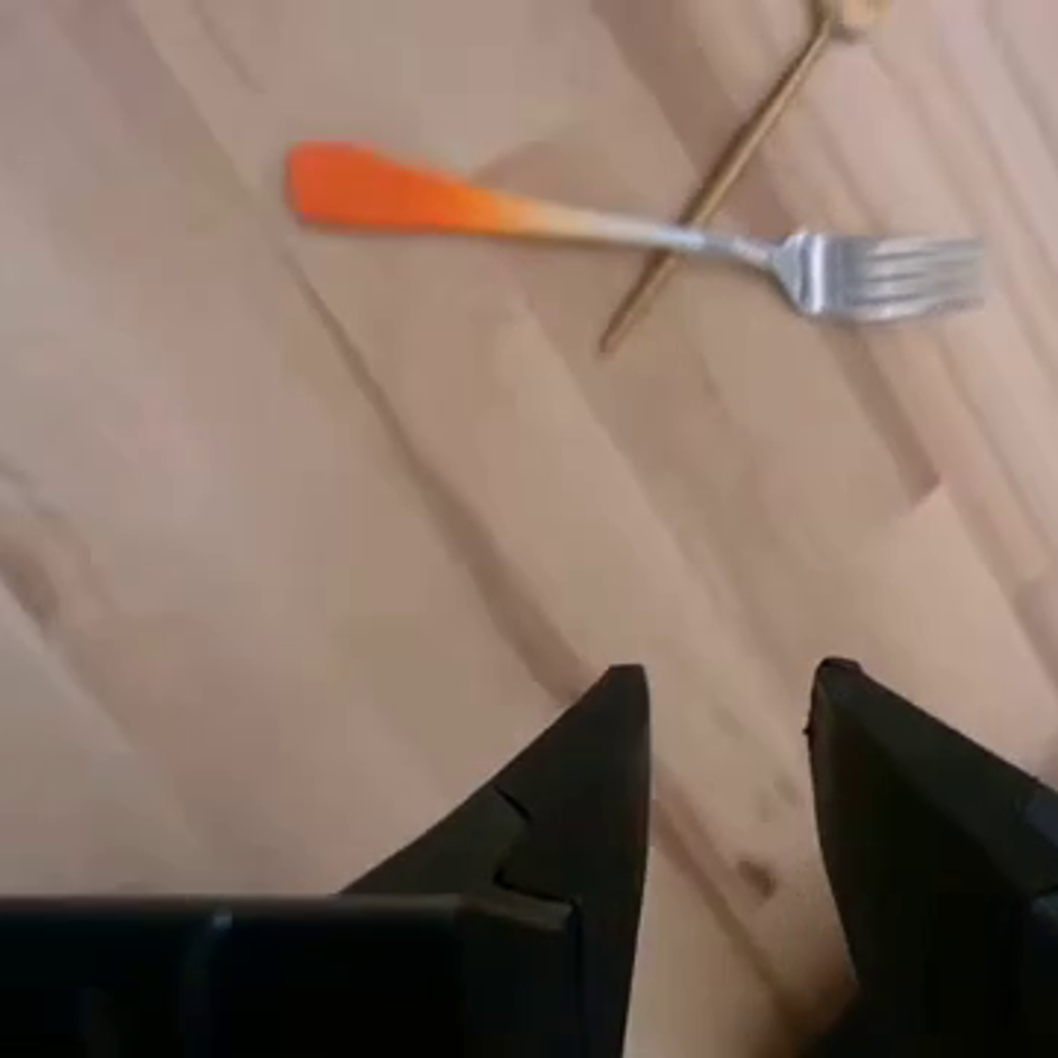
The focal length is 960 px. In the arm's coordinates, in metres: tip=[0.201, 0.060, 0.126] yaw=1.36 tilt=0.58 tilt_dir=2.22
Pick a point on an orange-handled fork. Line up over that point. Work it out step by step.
Orange-handled fork: at (853, 277)
Going straight down, the gripper lands at: (463, 644)
Error right in the picture ≈ 0.122 m
Error up in the picture ≈ 0.114 m
Picture right, in the arm's axes = (cos(yaw), sin(yaw)) = (cos(1.36), sin(1.36)) = (0.209, 0.978)
Picture up, in the arm's axes = (-sin(yaw), cos(yaw)) = (-0.978, 0.209)
Move = error right · picture right + error up · picture up = 0.122 · (0.209, 0.978) + 0.114 · (-0.978, 0.209) = (-0.086, 0.143) m
New position = tip + move = (0.201, 0.060) + (-0.086, 0.143) = (0.115, 0.203) m
Length of the move = √((-0.086)² + 0.143²) = 0.167 m
Lined up to begin with (within 0.02 m)? 0.167 ≥ 0.02, so no
